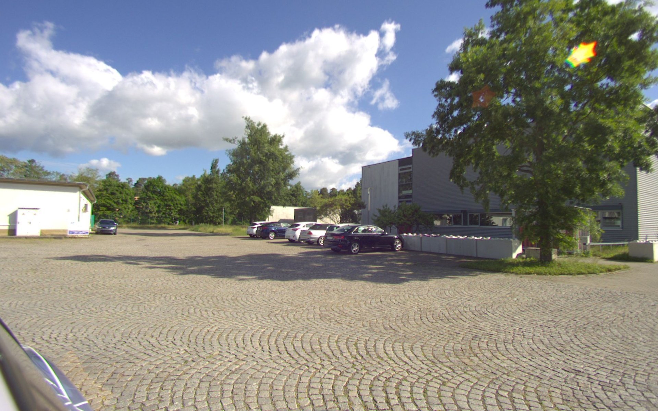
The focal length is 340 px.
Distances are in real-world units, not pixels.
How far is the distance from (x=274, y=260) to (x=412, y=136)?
7.96m

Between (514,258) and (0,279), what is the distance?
55.7ft

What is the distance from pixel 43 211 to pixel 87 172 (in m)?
51.3

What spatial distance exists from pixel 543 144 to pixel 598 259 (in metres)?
6.33

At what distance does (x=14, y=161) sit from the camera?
206 ft

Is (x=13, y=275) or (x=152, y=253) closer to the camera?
(x=13, y=275)

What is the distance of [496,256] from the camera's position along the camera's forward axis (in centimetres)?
1473

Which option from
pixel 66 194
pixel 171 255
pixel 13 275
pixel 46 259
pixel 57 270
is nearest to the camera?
pixel 13 275

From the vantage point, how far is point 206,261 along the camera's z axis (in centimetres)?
1549

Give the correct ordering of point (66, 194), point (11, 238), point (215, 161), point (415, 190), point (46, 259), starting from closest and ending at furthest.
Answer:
point (46, 259), point (11, 238), point (66, 194), point (415, 190), point (215, 161)

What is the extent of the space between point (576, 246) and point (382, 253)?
8.62 meters

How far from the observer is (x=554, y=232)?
453 inches

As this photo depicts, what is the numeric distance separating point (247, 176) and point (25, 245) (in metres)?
18.9

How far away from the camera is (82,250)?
722 inches

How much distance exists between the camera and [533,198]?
481 inches

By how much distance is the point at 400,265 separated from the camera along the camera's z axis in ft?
43.9

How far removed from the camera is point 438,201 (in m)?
31.0

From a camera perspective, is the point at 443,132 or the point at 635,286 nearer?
the point at 635,286

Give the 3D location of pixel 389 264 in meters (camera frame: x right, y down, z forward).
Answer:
(2.66, 2.34, 13.78)

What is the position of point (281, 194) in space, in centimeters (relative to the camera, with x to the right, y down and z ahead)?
(-444, -108, 3611)

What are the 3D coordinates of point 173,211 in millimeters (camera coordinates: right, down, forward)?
(-33416, 1464, 76016)

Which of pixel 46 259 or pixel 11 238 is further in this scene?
pixel 11 238

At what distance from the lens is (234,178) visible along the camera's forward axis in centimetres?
3524
